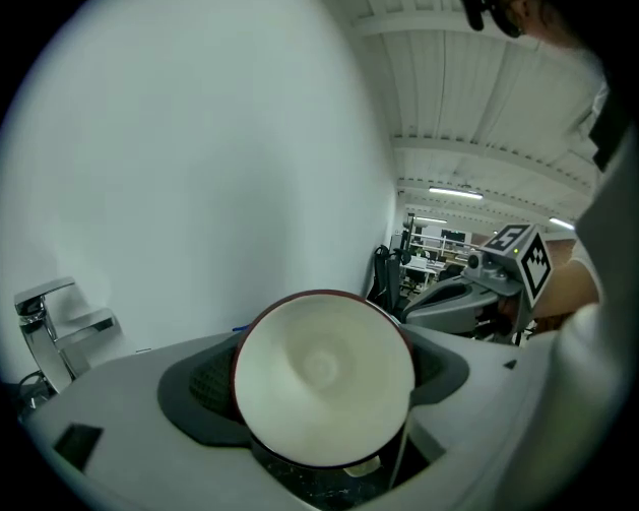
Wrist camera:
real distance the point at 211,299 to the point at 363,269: 141 centimeters
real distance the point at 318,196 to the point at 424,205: 505 centimeters
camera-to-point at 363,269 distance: 152 centimeters
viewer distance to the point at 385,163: 168 centimeters
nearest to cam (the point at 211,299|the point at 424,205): The point at 211,299
